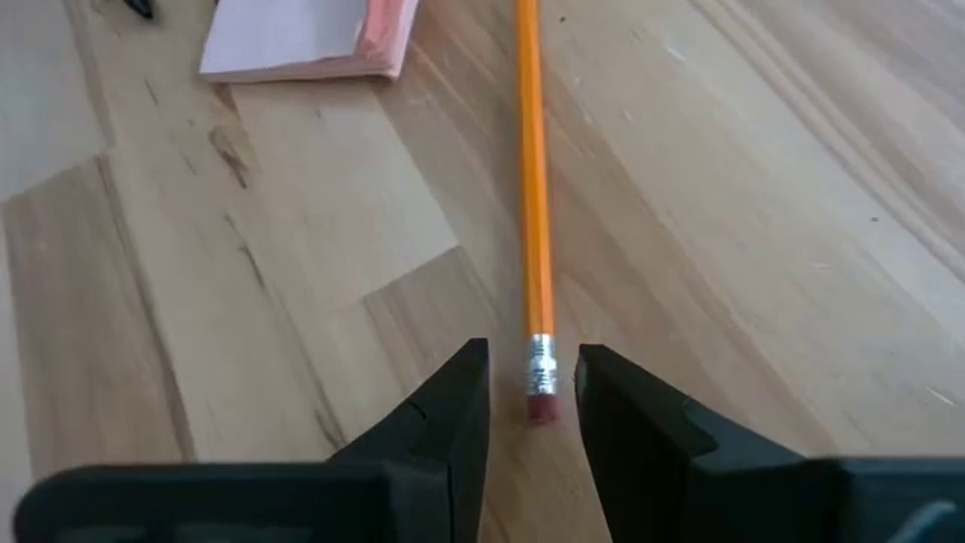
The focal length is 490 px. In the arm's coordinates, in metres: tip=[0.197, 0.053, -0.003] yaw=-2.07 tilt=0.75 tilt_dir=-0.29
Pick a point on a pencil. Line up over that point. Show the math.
Pencil: pixel (537, 266)
Where the gripper would land: (544, 363)
Error right in the image ≈ -0.001 m
Error up in the image ≈ 0.025 m
Image right, in the arm's axes = (cos(yaw), sin(yaw)) = (cos(-2.07), sin(-2.07)) = (-0.479, -0.878)
Image up, in the arm's axes = (-sin(yaw), cos(yaw)) = (0.878, -0.479)
Move = error right · image right + error up · image up = -0.001 · (-0.479, -0.878) + 0.025 · (0.878, -0.479) = (0.022, -0.011) m
Goal = tip + move = (0.197, 0.053) + (0.022, -0.011) = (0.219, 0.042) m
Length of the move = √(0.022² + (-0.011)²) = 0.025 m
Already lined up (within 0.02 m)? 0.025 ≥ 0.02, so no
